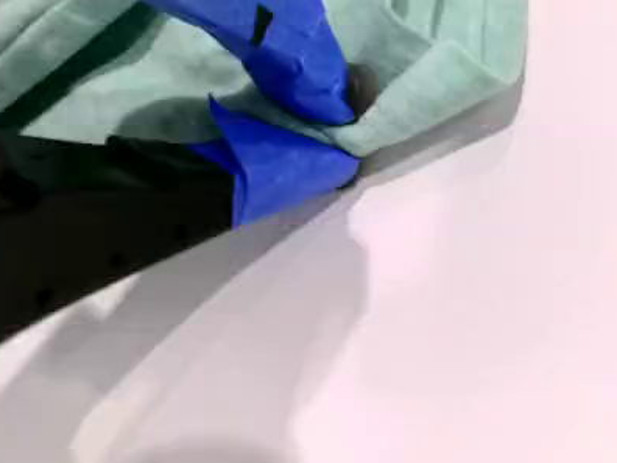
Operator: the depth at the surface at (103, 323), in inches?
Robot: 6.7 in
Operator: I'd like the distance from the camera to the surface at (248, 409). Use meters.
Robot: 0.145 m
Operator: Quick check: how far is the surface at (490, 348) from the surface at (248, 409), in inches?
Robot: 2.0 in
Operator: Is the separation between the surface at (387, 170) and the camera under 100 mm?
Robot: No
